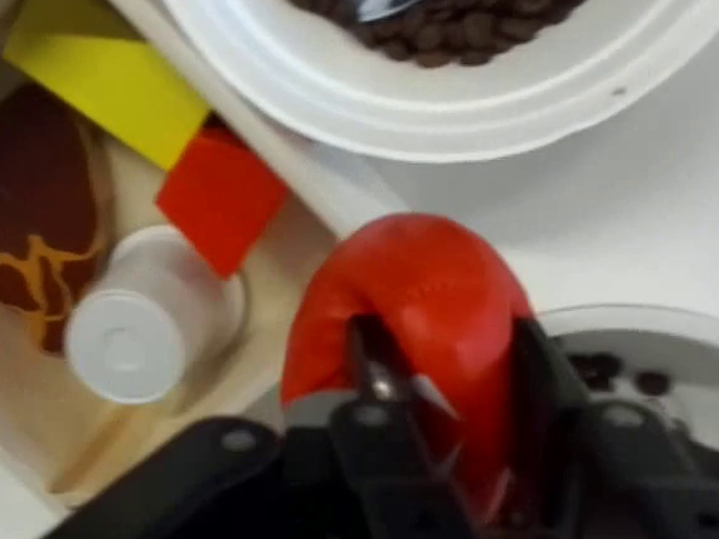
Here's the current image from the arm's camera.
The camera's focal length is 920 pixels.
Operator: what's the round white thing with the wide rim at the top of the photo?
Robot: it's a bowl.
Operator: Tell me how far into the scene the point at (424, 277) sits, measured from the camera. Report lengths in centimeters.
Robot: 16.4 cm
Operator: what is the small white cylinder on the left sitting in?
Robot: it's in the pale open box, along with the yellow and red pieces.
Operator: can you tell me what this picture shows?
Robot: a black gripper is holding a rounded red object above a white surface, with a pale box of assorted items on the left and two white bowls holding small dark brown pieces.
